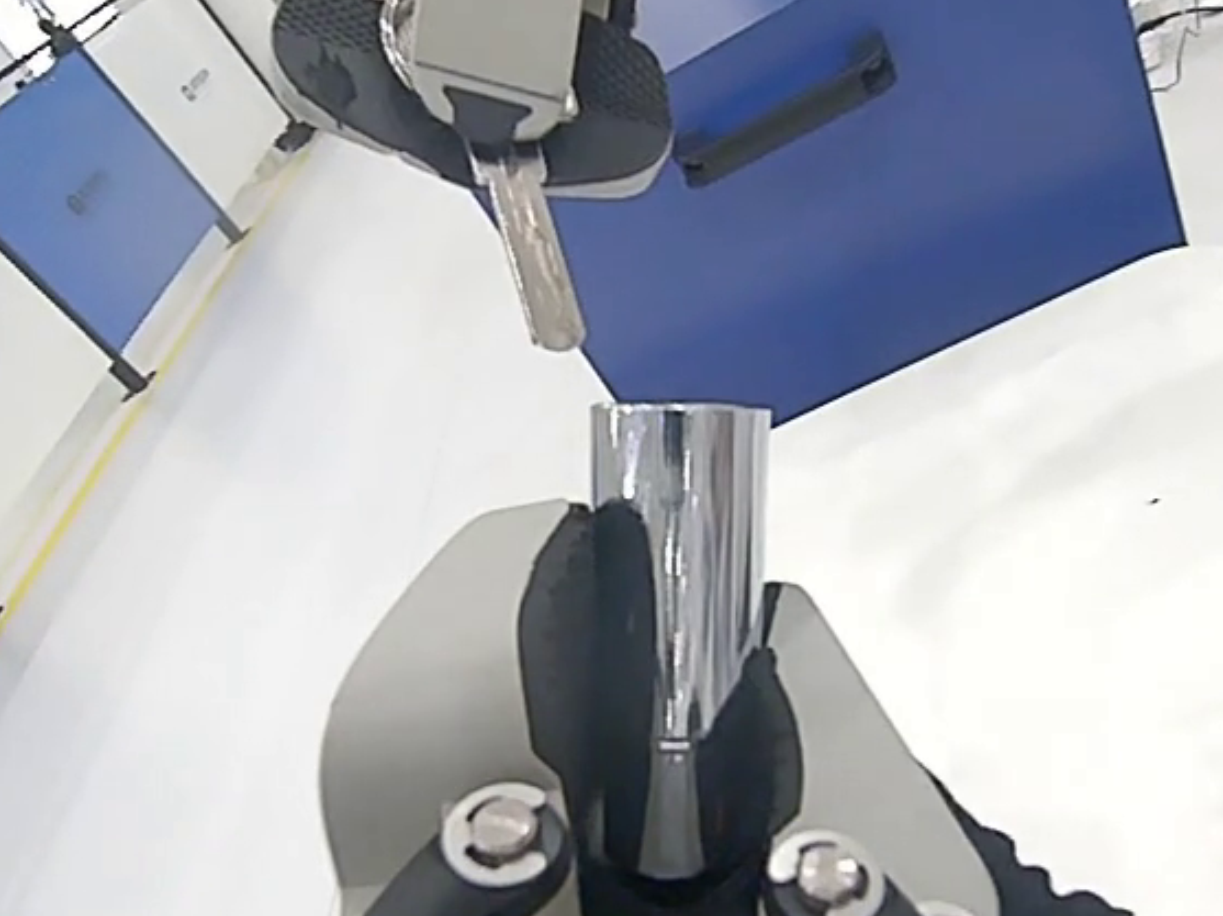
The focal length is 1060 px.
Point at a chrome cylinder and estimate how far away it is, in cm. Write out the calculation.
Pixel: (681, 468)
Edge pixels: (681, 405), (681, 875)
Apparent size = 875 - 405 = 470 px
True size ≈ 4.8 cm
Distance = focal length · true size / apparent size = 1060 · 4.8 / 470 = 10.8 cm
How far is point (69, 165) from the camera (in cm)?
442.7
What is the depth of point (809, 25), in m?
0.611
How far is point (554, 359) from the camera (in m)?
2.476
